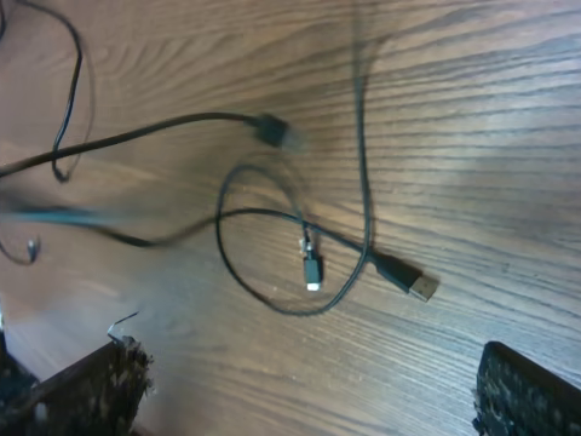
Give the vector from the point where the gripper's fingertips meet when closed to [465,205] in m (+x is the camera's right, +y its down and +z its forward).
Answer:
(0.097, -0.042, 0.131)

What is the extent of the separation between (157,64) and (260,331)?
0.870 ft

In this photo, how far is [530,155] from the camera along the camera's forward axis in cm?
20.0

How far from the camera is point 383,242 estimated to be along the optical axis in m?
0.264

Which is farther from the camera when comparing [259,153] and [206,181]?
[206,181]

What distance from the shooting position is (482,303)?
0.754 feet

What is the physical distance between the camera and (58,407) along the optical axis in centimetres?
6.7

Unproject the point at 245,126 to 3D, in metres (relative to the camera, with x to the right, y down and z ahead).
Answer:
(-0.036, -0.074, 0.322)

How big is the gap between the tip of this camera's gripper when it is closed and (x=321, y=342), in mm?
230

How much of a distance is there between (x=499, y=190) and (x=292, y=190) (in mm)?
148

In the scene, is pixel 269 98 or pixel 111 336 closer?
pixel 269 98

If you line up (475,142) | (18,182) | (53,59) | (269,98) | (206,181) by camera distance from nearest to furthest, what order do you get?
(475,142) < (269,98) < (206,181) < (53,59) < (18,182)

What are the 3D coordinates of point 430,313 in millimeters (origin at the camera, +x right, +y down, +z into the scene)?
(92, 62, 252)

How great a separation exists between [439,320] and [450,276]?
0.103 ft

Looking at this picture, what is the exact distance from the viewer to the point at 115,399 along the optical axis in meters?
0.084

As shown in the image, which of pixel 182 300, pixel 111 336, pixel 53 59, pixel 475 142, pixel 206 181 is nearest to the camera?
pixel 475 142

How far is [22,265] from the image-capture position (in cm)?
69.4

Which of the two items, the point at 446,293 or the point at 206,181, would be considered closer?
the point at 446,293

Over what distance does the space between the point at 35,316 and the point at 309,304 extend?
605 mm

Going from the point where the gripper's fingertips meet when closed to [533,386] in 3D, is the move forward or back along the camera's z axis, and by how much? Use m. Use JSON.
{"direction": "back", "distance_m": 0.023}

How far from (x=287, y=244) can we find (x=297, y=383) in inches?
4.89

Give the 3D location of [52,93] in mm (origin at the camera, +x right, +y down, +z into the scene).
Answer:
(-302, -158, 517)

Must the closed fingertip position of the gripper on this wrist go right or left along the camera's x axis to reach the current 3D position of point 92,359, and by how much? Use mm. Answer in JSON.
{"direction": "left", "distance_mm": 46}

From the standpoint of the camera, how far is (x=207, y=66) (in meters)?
0.336

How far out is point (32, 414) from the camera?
0.063 m

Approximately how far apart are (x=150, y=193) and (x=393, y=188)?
10.70 inches

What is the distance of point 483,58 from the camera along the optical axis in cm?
20.6
